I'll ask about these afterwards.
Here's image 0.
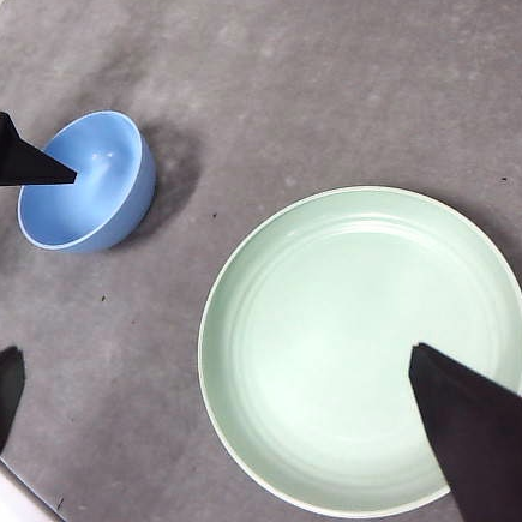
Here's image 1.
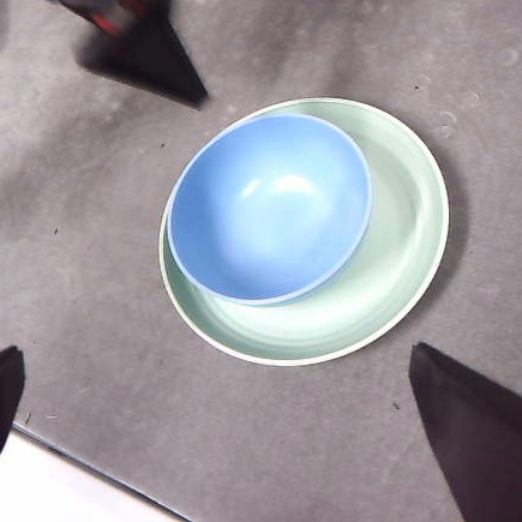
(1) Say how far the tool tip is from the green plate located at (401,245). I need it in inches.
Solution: 10.4
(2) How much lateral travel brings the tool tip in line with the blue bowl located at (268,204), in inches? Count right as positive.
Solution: 1.5
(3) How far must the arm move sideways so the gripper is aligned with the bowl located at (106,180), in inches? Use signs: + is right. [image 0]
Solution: -4.2
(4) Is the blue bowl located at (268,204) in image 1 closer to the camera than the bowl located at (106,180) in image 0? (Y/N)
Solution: Y
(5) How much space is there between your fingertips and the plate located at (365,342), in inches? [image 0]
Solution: 9.5
